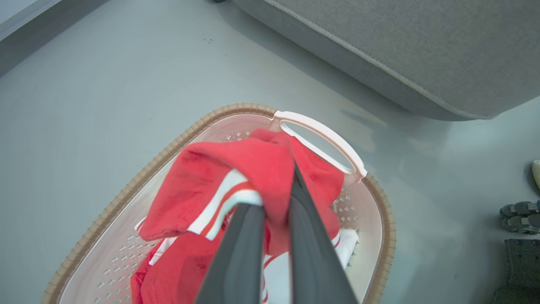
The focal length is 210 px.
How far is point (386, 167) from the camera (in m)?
0.386
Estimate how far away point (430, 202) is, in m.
0.371
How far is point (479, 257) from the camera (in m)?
0.344
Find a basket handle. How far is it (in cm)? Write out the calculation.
Position in the image: (284, 117)
Edge pixels: (274, 113), (363, 166)
Apparent span = sqrt((363 - 274)^2 + (166 - 113)^2) = 104 px
Real span: about 10.8 cm
Depth = focal length * real span / apparent span = 210 * 10.8 / 104 = 21.8 cm
